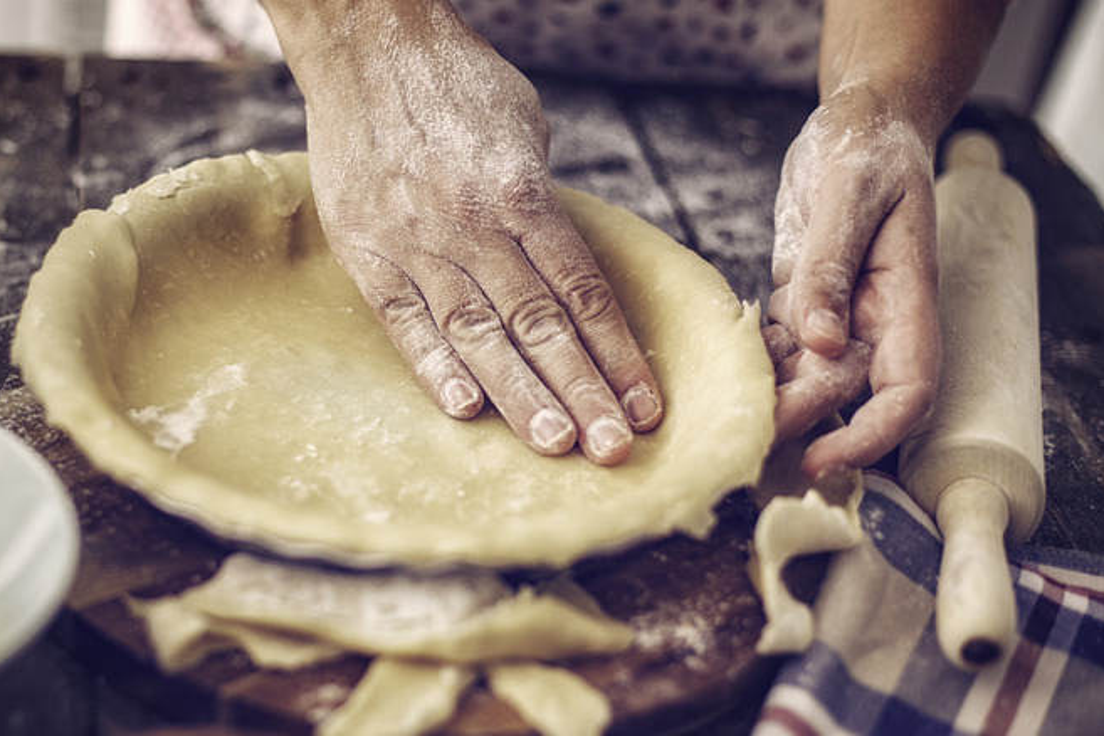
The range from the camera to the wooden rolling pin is 0.55 metres.
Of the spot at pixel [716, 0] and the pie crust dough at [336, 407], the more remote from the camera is the spot at pixel [716, 0].
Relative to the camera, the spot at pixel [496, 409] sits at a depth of 0.57 metres.
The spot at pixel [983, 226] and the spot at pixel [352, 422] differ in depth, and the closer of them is the spot at pixel [352, 422].
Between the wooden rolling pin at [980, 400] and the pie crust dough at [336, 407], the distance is 0.26 metres.
